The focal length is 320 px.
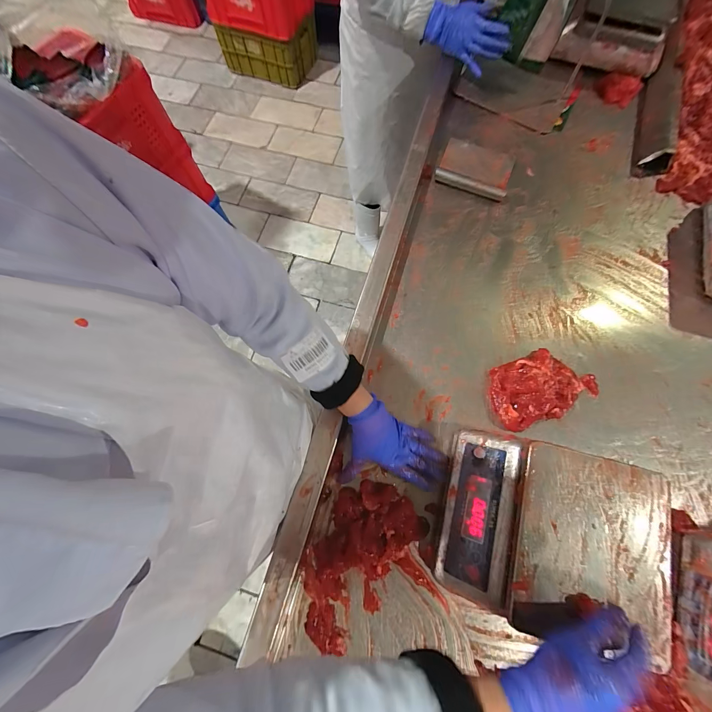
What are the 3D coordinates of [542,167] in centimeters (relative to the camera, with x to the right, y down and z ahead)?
(40.5, -41.1, 68.9)

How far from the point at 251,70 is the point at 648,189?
2409 millimetres

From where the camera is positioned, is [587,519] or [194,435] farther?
[587,519]

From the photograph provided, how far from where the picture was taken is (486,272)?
62.4 cm

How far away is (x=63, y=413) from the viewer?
13.0 cm

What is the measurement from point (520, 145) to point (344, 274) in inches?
38.09

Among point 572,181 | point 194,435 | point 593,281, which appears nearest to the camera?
point 194,435

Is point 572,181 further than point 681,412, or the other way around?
point 572,181

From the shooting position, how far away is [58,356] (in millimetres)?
131

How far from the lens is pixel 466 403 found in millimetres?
545

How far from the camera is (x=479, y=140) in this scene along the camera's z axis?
0.713m

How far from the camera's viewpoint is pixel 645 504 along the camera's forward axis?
0.408 metres

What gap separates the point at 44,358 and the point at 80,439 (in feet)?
0.116

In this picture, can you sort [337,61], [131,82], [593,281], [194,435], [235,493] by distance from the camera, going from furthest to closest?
[337,61], [131,82], [593,281], [235,493], [194,435]

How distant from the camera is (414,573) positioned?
0.476m

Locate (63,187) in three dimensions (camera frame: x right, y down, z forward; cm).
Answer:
(-13.1, -7.6, 14.2)

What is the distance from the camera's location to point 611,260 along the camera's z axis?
633 mm

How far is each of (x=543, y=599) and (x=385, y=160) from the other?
119.5 centimetres

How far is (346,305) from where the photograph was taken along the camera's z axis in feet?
4.820

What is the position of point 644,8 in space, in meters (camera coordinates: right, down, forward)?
(0.726, -0.875, 0.796)

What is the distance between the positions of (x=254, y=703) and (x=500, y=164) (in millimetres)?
895

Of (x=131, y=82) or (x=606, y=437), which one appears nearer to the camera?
(x=606, y=437)

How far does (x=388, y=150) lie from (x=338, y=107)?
1.212 m
